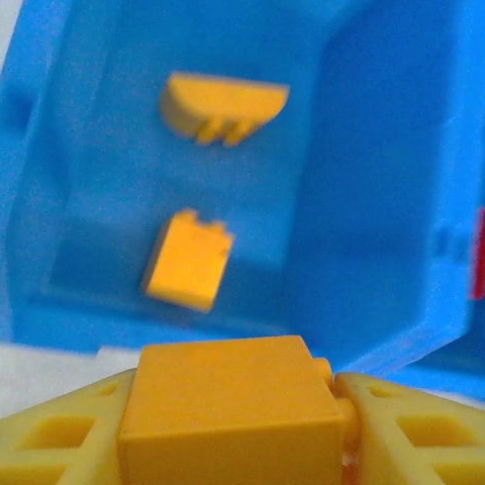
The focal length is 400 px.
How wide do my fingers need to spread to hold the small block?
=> roughly 0.032 m
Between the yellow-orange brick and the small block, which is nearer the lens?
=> Should be the yellow-orange brick.
